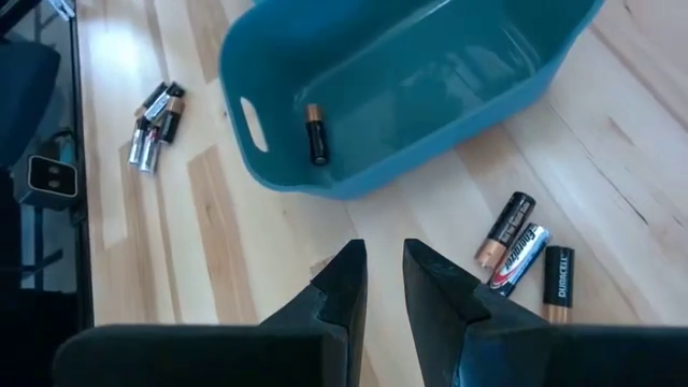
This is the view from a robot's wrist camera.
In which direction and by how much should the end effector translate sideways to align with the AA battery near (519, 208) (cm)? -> 9.0 right
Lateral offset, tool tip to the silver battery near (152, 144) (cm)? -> 21.4 left
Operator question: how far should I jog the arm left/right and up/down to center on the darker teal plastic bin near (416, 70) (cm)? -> 4.1 right, 5.2 up
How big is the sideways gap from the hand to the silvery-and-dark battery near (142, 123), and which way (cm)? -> 23.2 left
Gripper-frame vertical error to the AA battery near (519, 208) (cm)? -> 2.3 down
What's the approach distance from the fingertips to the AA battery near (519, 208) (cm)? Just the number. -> 9.5
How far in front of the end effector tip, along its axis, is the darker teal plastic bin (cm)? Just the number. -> 18.9
